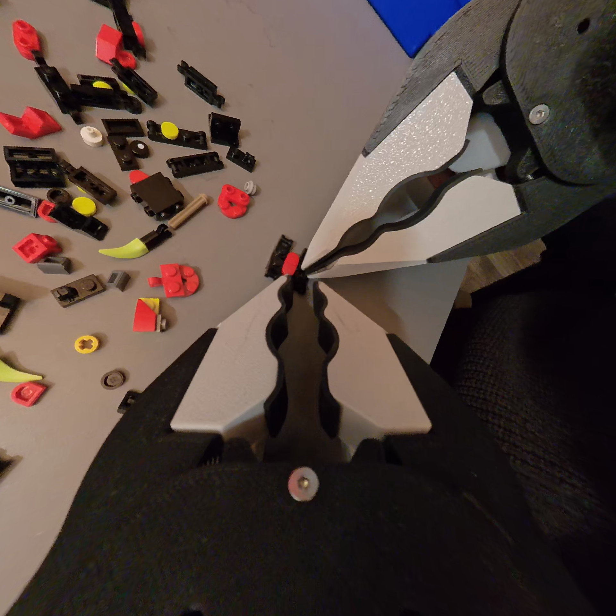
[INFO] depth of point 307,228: 17.2 cm
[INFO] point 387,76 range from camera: 23.9 cm
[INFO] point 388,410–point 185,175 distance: 15.0 cm
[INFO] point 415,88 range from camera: 10.0 cm
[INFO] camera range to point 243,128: 16.2 cm
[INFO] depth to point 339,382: 7.6 cm
